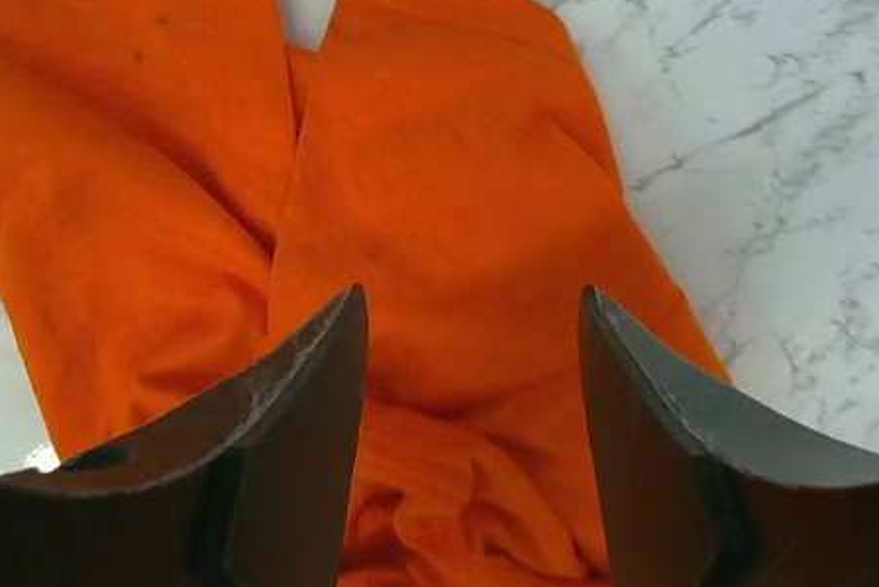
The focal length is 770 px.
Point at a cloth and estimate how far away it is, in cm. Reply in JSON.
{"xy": [167, 181], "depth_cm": 22.2}
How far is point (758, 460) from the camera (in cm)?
7.3
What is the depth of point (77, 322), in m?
0.23
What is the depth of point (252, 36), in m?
0.23
